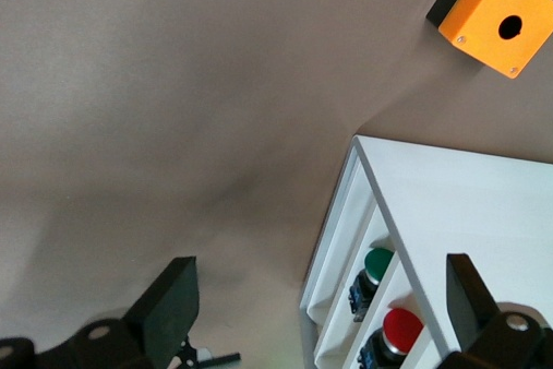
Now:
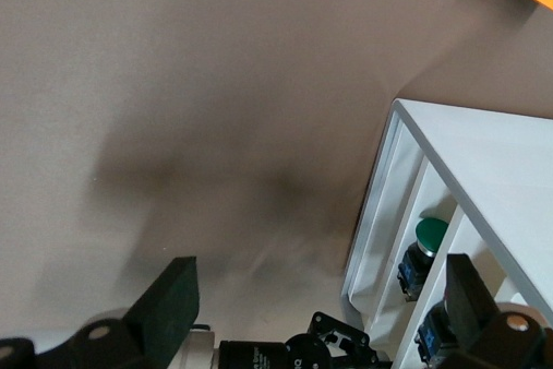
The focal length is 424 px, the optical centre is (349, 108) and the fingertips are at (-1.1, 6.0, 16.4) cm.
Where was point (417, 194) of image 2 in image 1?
[367, 227]
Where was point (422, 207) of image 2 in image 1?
[372, 239]
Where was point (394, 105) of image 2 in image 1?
[353, 141]
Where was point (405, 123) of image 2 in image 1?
[361, 161]
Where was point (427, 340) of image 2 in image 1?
[366, 361]
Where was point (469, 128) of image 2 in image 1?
[418, 168]
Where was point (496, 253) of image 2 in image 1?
[419, 301]
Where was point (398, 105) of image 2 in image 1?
[357, 142]
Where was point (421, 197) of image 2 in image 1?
[372, 229]
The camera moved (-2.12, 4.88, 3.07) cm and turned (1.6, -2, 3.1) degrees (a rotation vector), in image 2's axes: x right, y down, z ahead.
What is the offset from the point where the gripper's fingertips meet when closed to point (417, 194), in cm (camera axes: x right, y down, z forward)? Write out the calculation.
In image 1: (367, 227)
Lens distortion: small
Corrected for the turn = (367, 227) rotated by (-1.6, 2, -3.1) degrees = (389, 239)
Disparity in y = 239 - 194 = 45 px
Pixels from centre = 239 - 108 = 131 px
Depth = (focal length * move down - pixels from centre * move ahead) / disparity = (424 * 4.88 - 131 * 3.07) / 45 = (2069.12 - 402.17) / 45 = 1666.95 / 45 = 37.0 cm
Right of the camera = (x - centre x) * depth / focal length = (417 - 349) * 37.0 / 424 = 5.9 cm
Down from the camera = (y - centre y) * depth / focal length = (194 - 108) * 37.0 / 424 = 7.5 cm
From the fingertips = (right, down, depth) - fingertips = (5.9, 7.5, 37.0) - (-1.1, 6.0, 16.4) = (7.0, 1.5, 20.6) cm
If I closed now, would that point be between the fingertips? no
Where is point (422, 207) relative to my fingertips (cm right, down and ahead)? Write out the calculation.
In image 1: (372, 239)
Lens distortion: small
Corrected for the turn = (372, 239) rotated by (-1.6, 2, -3.1) degrees = (395, 251)
Disparity in y = 251 - 207 = 44 px
Pixels from centre = 251 - 108 = 143 px
Depth = (focal length * move down - pixels from centre * move ahead) / disparity = (424 * 4.88 - 143 * 3.07) / 44 = (2069.12 - 439.01) / 44 = 1630.11 / 44 = 37.0 cm
Right of the camera = (x - centre x) * depth / focal length = (422 - 349) * 37.0 / 424 = 6.4 cm
Down from the camera = (y - centre y) * depth / focal length = (207 - 108) * 37.0 / 424 = 8.6 cm
From the fingertips = (right, down, depth) - fingertips = (6.4, 8.6, 37.0) - (-1.1, 6.0, 16.4) = (7.5, 2.6, 20.6) cm
If I closed now, would that point be between the fingertips? no
